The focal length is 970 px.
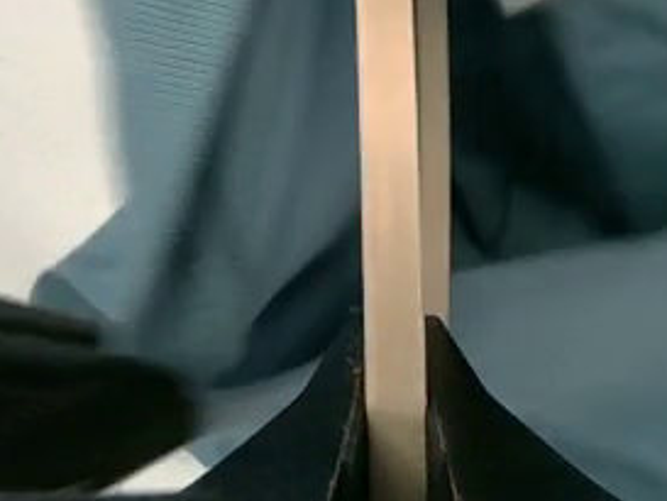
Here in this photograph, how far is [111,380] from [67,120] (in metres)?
0.432

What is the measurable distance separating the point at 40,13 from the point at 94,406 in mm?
480

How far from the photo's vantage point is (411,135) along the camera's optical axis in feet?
0.358

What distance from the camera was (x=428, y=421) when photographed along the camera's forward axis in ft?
0.348

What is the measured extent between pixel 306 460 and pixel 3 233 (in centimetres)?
47.7

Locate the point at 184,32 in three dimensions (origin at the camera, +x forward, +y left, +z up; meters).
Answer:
(0.131, 0.020, 0.030)

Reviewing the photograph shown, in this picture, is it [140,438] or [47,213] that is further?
[47,213]

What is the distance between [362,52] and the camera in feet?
0.364

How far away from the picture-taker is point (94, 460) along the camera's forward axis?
130mm

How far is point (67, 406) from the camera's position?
124 mm

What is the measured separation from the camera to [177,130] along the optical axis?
134 millimetres

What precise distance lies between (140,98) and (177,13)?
1.3 centimetres

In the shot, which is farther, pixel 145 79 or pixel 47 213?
pixel 47 213

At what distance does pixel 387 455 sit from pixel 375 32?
48mm

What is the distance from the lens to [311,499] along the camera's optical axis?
3.30 inches

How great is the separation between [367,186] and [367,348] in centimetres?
1.8

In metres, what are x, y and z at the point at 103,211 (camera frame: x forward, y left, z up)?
(0.513, 0.119, 0.021)

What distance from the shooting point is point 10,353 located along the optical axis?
12.1cm

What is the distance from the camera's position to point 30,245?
52.7 centimetres

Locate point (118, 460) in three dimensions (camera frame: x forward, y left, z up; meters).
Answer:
(0.133, 0.029, -0.028)
